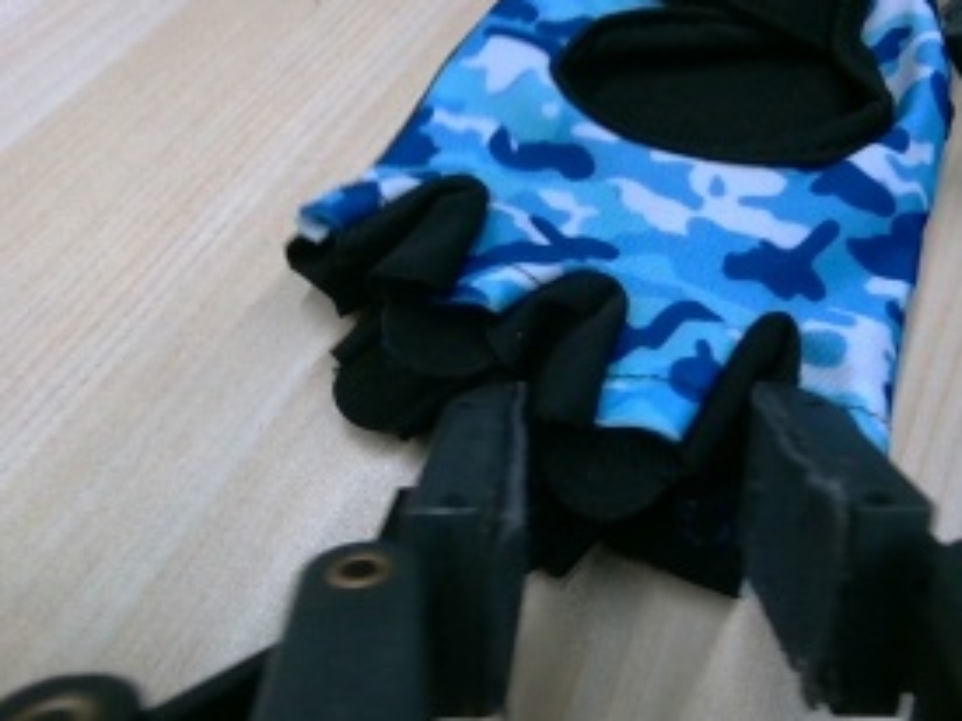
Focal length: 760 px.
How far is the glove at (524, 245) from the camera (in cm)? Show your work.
Real span: about 10.8 cm
Edge pixels: (292, 245), (918, 245)
Apparent span = 918 - 292 = 626 px
Distance from the camera = focal length * real span / apparent span = 760 * 10.8 / 626 = 13.1 cm
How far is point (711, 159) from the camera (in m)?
0.134
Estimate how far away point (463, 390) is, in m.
0.100
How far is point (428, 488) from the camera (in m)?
0.074
